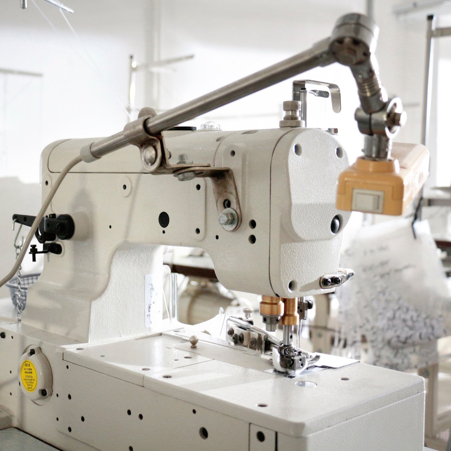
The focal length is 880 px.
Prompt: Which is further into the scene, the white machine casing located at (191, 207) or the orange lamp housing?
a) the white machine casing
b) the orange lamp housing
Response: a

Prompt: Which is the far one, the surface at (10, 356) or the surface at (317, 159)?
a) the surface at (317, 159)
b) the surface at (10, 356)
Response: b

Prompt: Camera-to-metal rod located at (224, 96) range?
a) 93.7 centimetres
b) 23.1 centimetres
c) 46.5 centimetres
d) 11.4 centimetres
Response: a

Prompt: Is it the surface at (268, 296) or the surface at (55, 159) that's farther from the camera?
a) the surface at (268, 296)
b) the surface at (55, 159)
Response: b

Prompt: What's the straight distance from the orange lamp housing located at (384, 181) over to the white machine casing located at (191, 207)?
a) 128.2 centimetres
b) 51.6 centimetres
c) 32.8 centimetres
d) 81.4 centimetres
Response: c

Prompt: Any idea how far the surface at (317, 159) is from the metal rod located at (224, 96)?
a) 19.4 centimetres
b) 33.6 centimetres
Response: a

